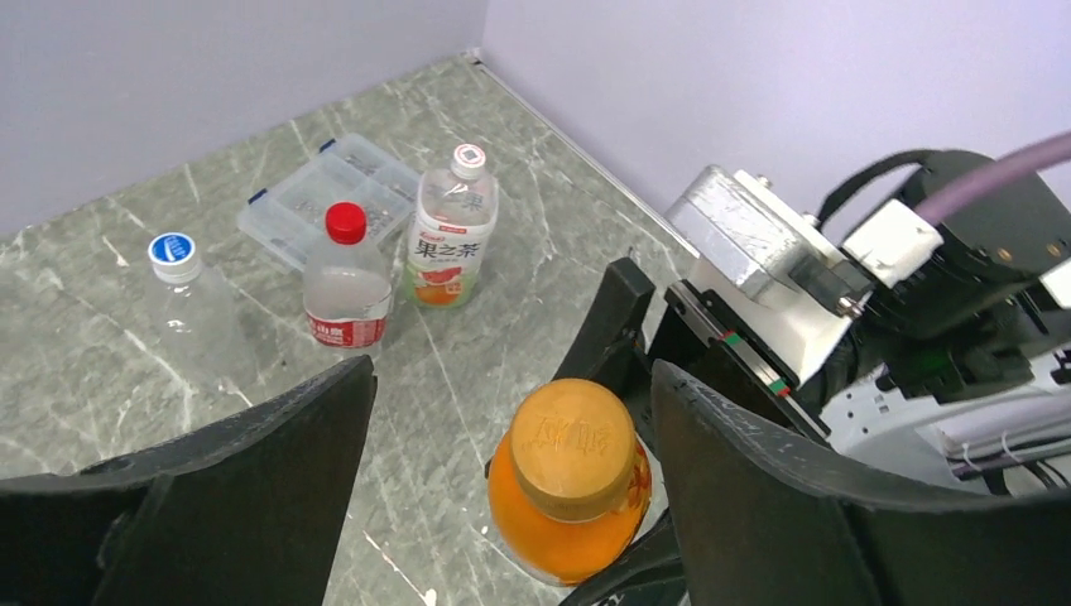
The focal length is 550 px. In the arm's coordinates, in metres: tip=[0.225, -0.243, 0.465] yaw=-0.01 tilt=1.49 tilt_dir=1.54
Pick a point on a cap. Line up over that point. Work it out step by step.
Cap: at (570, 429)
Going straight down, the gripper lands at: (391, 586)
Gap right in the image ~ 0.024 m
Gap up in the image ~ -0.007 m, after correcting for the viewing angle (in raw pixels, the point is above the landing spot)
Image right, in the arm's axes = (cos(yaw), sin(yaw)) = (cos(-0.01), sin(-0.01)) = (1.000, -0.010)
Image up, in the arm's axes = (-sin(yaw), cos(yaw)) = (0.010, 1.000)
Move = gap right * image right + gap up * image up = 0.024 * (1.000, -0.010) + (-0.007) * (0.010, 1.000) = (0.024, -0.007) m
New position = tip + move = (0.225, -0.243) + (0.024, -0.007) = (0.249, -0.250) m
Length of the move = sqrt(0.024**2 + (-0.007)**2) = 0.025 m
Lined up to begin with (within 0.02 m)? 0.025 >= 0.02, so no
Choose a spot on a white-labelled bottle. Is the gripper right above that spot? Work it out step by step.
White-labelled bottle: at (347, 277)
Going straight down, the gripper lands at: (391, 586)
Gap right in the image ~ -0.083 m
Gap up in the image ~ 0.219 m
Image right, in the arm's axes = (cos(yaw), sin(yaw)) = (cos(-0.01), sin(-0.01)) = (1.000, -0.010)
Image up, in the arm's axes = (-sin(yaw), cos(yaw)) = (0.010, 1.000)
Move = gap right * image right + gap up * image up = -0.083 * (1.000, -0.010) + 0.219 * (0.010, 1.000) = (-0.081, 0.220) m
New position = tip + move = (0.225, -0.243) + (-0.081, 0.220) = (0.144, -0.023) m
Length of the move = sqrt((-0.081)**2 + 0.220**2) = 0.234 m
Lined up (within 0.02 m)? 0.234 >= 0.02, so no
